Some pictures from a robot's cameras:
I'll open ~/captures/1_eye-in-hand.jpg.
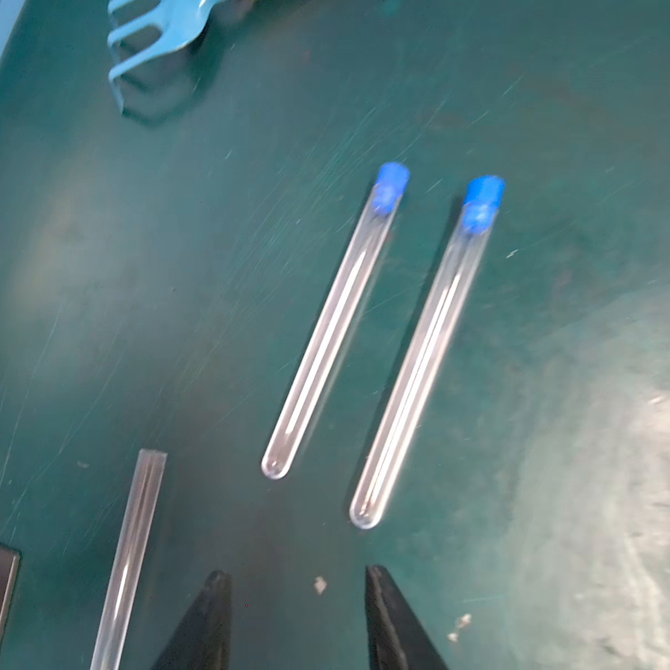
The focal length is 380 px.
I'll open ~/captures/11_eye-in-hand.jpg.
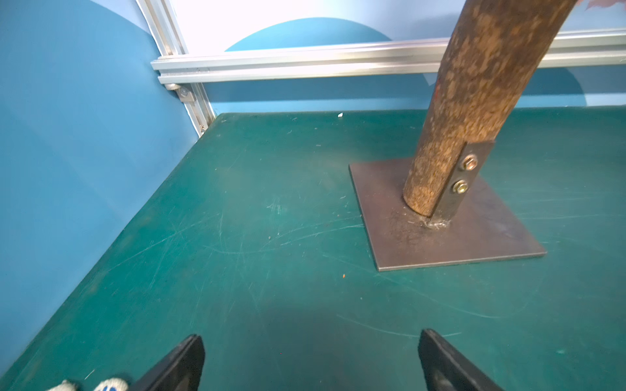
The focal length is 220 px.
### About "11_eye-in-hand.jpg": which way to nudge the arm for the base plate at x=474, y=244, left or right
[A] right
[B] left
A

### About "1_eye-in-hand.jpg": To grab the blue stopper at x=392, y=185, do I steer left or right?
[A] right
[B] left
A

